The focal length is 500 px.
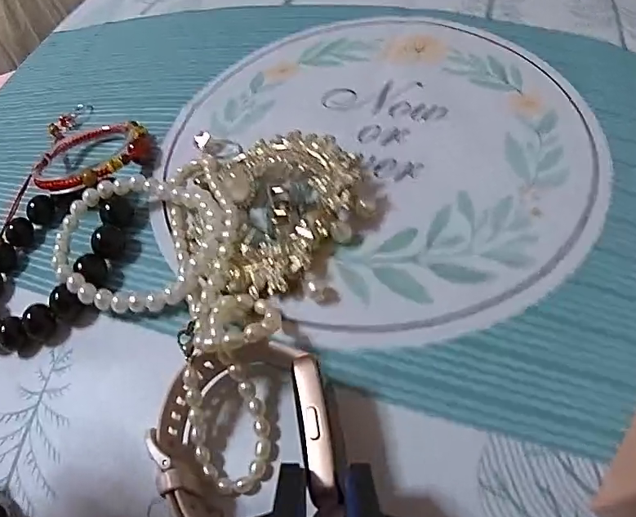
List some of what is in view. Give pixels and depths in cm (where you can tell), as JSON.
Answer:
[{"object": "pearl strand", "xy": [126, 299]}, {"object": "pink smartwatch", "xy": [313, 414], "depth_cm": 13.8}]

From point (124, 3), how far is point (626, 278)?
0.425 metres

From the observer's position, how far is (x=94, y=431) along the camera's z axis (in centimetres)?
16.1

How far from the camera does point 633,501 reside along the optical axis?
9.1cm

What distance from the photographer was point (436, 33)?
25.5 centimetres

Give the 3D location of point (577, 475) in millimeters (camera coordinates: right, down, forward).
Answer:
(78, 61, 124)

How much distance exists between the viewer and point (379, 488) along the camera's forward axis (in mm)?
134

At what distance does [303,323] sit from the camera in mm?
169

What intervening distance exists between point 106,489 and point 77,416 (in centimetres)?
3.2

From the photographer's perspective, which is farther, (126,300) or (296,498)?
(126,300)

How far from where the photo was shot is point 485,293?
16.3 cm

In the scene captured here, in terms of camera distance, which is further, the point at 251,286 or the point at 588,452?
the point at 251,286

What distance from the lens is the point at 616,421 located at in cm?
13.0

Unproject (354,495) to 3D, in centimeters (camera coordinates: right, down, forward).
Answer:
(0.8, 5.1, 10.0)

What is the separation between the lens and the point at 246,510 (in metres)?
0.138

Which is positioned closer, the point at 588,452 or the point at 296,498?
the point at 296,498

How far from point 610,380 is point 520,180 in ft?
0.283

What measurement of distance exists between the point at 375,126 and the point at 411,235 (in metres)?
0.063
